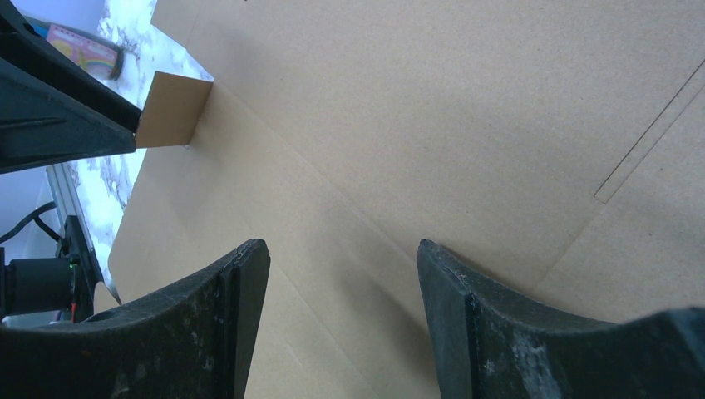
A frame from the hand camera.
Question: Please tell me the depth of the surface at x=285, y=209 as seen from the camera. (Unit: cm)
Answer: 21

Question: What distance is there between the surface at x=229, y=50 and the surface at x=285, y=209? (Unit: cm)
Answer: 14

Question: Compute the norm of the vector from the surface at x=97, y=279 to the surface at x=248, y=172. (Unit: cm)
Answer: 31

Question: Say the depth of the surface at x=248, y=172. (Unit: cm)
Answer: 24

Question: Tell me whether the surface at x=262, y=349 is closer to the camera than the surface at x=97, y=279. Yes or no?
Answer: Yes.

